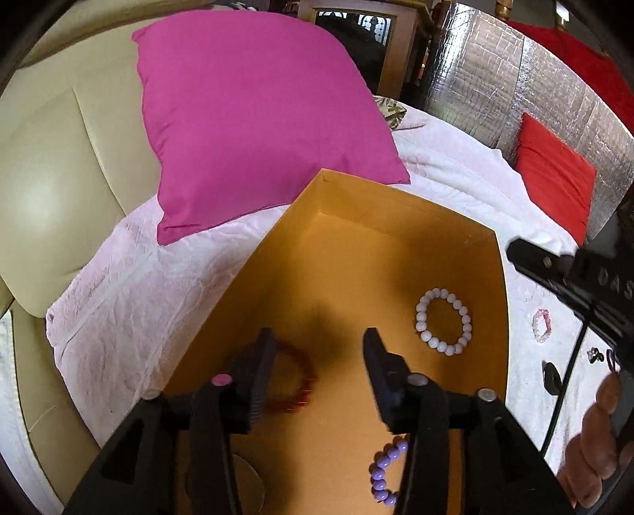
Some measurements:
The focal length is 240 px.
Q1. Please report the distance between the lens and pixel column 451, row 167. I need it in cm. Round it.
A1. about 42 centimeters

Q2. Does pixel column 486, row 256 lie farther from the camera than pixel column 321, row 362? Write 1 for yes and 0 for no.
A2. 1

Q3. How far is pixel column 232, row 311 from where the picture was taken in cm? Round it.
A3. about 16 centimeters

